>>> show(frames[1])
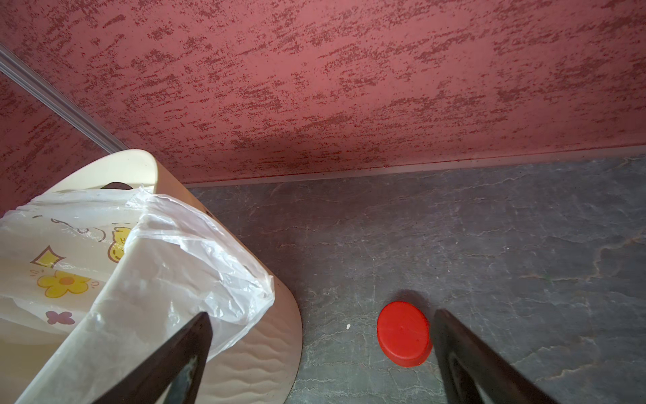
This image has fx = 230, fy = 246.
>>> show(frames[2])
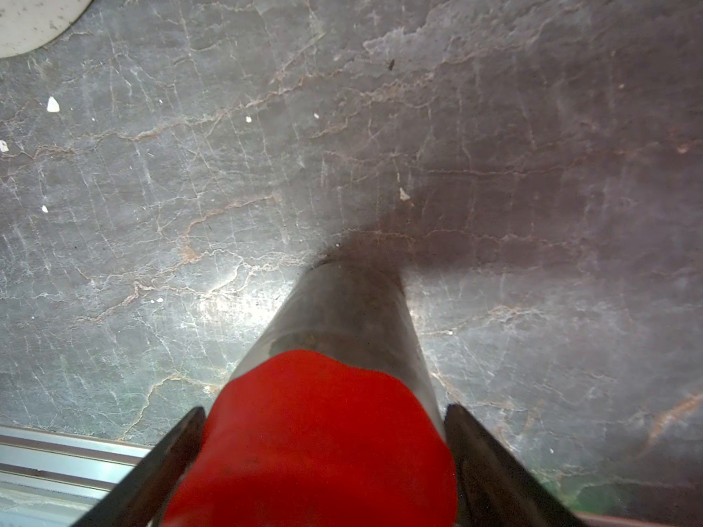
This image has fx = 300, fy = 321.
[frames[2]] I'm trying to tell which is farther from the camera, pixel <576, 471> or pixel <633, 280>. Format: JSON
{"answer": "pixel <576, 471>"}
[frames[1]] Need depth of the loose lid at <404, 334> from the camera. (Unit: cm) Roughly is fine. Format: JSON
{"answer_cm": 29}
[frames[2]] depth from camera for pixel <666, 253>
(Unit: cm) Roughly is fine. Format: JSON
{"answer_cm": 17}
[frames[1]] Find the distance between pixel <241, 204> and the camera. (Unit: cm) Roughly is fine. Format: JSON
{"answer_cm": 59}
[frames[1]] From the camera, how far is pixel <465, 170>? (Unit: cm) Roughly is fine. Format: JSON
{"answer_cm": 42}
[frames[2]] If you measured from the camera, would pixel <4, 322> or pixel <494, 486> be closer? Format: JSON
{"answer": "pixel <494, 486>"}
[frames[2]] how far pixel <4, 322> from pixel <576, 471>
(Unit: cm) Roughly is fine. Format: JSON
{"answer_cm": 41}
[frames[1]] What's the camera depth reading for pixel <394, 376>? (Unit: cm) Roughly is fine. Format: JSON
{"answer_cm": 29}
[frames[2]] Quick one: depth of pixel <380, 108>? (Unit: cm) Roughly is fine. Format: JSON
{"answer_cm": 16}
